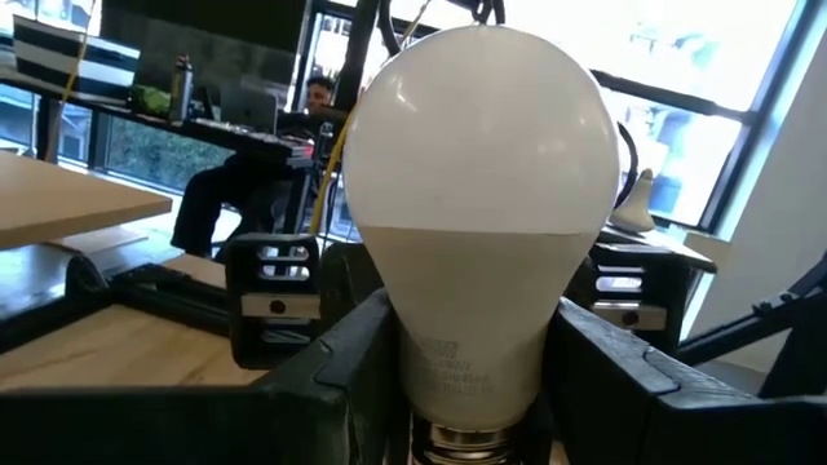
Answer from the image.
the lightbulb seen at (481,149) width, estimated:
4.7 cm
the lightbulb seen at (481,149) estimated length:
7.0 cm
